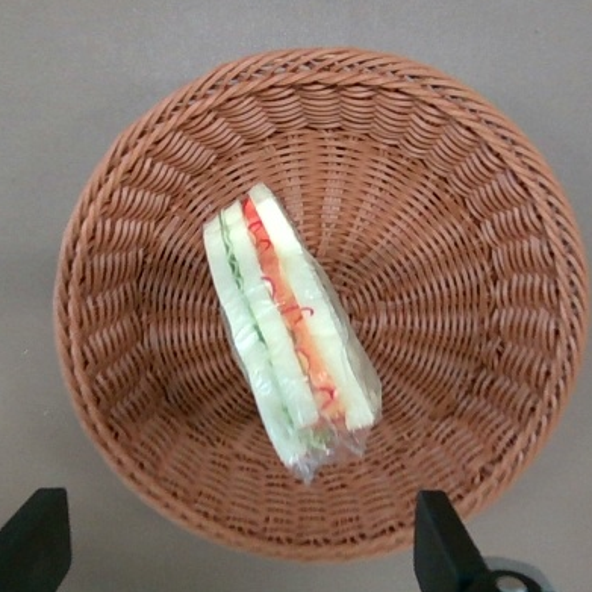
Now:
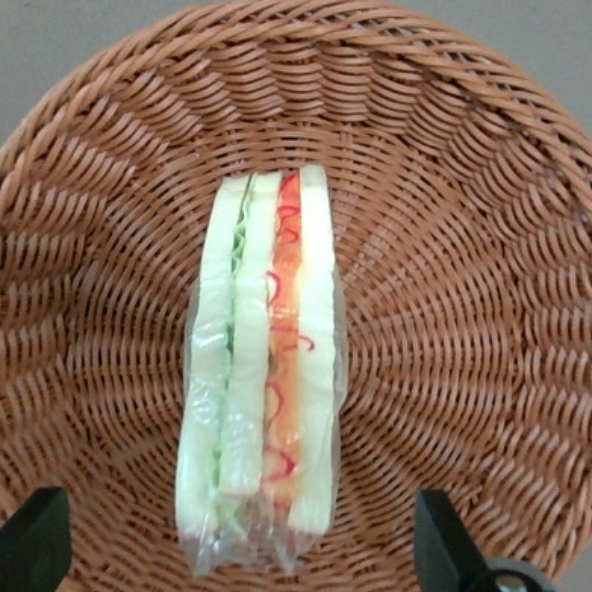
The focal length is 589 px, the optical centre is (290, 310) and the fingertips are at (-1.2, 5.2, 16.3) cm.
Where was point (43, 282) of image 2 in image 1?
[119, 288]
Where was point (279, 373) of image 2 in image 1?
[299, 340]
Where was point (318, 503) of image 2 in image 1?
[360, 407]
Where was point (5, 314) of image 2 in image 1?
[98, 317]
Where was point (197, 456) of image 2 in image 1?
[273, 415]
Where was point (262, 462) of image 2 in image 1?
[314, 400]
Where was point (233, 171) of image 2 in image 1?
[244, 182]
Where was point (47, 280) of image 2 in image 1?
[122, 287]
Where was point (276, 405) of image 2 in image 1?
[306, 361]
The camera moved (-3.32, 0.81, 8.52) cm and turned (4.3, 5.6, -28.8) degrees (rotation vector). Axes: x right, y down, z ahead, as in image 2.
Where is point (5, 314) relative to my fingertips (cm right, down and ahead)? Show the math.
Same point in image 1: (98, 317)
Lens distortion: too large to triangulate
Estimated depth ≈ 25.1 cm
Right of the camera = (x − centre x) × depth ÷ focal length = (5 − 290) × 25.1 ÷ 589 = -12.1 cm
Down from the camera = (y − centre y) × depth ÷ focal length = (314 − 310) × 25.1 ÷ 589 = 0.2 cm
From the fingertips = (right, down, depth) − fingertips = (-12.1, 0.2, 25.1) − (-1.2, 5.2, 16.3) = (-10.9, -5.0, 8.8) cm
Would closing now pinch that exact spot? no
